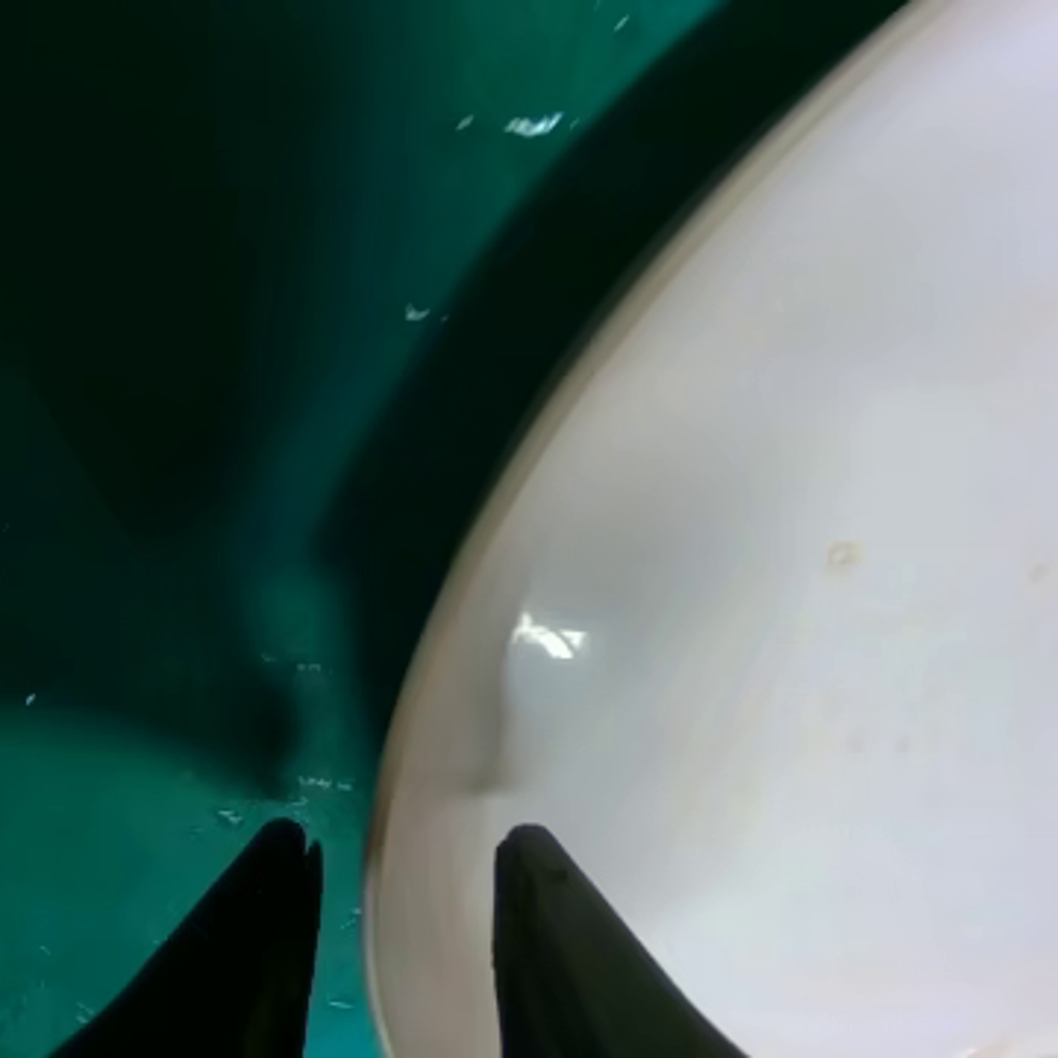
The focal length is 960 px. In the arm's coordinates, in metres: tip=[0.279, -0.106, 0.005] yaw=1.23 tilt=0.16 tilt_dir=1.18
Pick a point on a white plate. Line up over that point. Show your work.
White plate: at (883, 650)
Going straight down, the gripper lands at: (376, 757)
Error right in the picture ~ 0.068 m
Error up in the picture ~ 0.004 m
Picture right, in the arm's axes = (cos(yaw), sin(yaw)) = (cos(1.23), sin(1.23)) = (0.334, 0.942)
Picture up, in the arm's axes = (-sin(yaw), cos(yaw)) = (-0.942, 0.334)
Move = error right * picture right + error up * picture up = 0.068 * (0.334, 0.942) + 0.004 * (-0.942, 0.334) = (0.019, 0.065) m
New position = tip + move = (0.279, -0.106) + (0.019, 0.065) = (0.298, -0.041) m
Length of the move = sqrt(0.019**2 + 0.065**2) = 0.068 m
Lined up before moving (within 0.02 m)? 0.068 >= 0.02, so no
